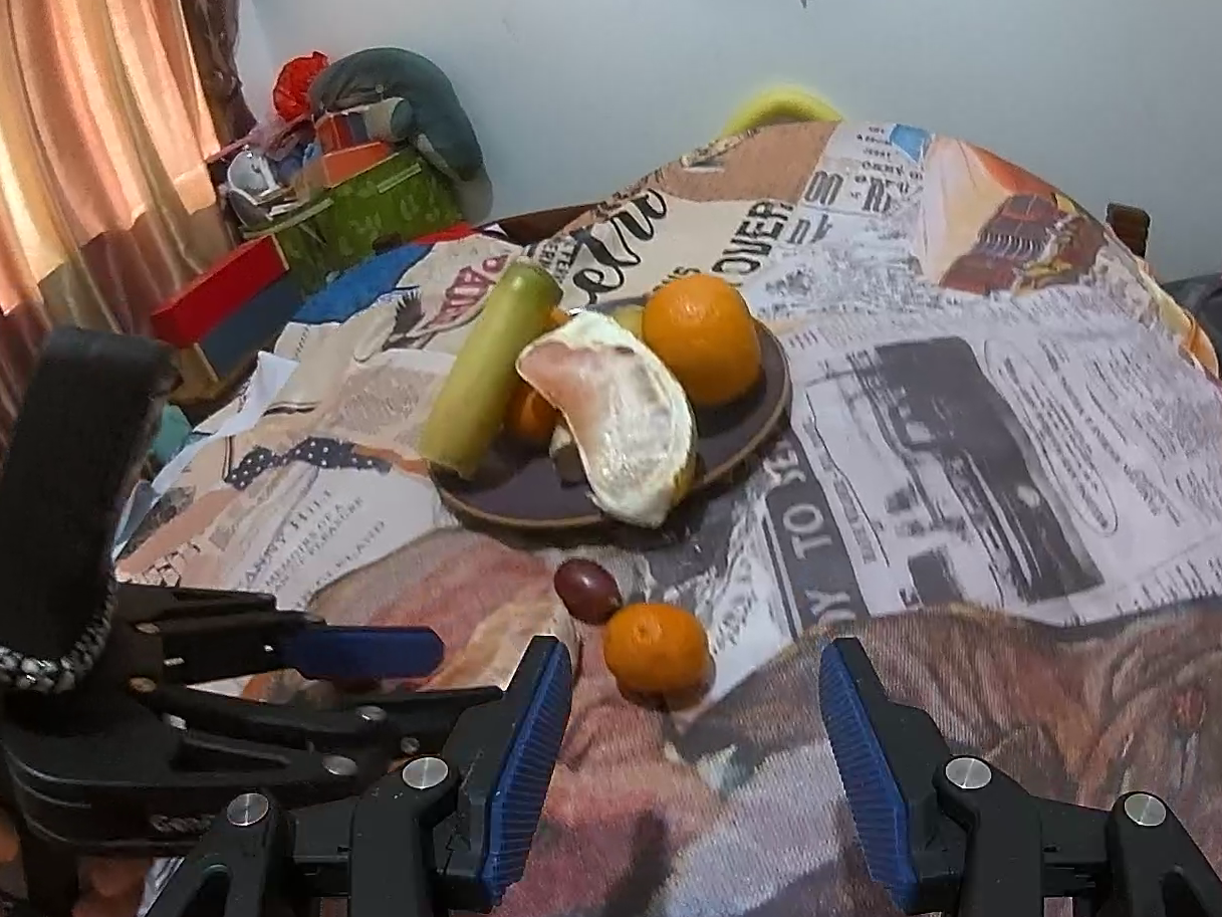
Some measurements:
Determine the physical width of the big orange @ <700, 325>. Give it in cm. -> 6.4 cm
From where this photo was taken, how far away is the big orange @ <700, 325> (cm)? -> 27.0 cm
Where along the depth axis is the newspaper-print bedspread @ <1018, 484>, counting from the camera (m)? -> 0.247 m
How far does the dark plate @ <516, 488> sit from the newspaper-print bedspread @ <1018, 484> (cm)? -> 23.2 cm
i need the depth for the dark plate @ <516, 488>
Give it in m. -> 0.291 m
